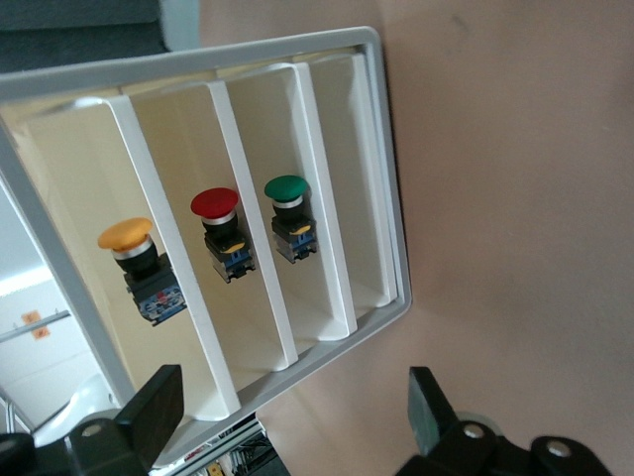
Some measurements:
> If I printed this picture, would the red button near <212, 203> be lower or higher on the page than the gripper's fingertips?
higher
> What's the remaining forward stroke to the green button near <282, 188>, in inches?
7.4
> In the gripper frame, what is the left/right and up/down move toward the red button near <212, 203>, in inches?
left by 3.0; up by 3.2
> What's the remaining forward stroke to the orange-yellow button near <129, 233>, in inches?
4.4
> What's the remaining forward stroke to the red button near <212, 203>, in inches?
6.0
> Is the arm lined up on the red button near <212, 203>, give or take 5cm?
no
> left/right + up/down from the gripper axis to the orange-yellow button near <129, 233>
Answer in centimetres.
left by 12.5; up by 5.9
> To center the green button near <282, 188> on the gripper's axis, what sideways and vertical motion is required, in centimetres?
left by 2.3; up by 9.4
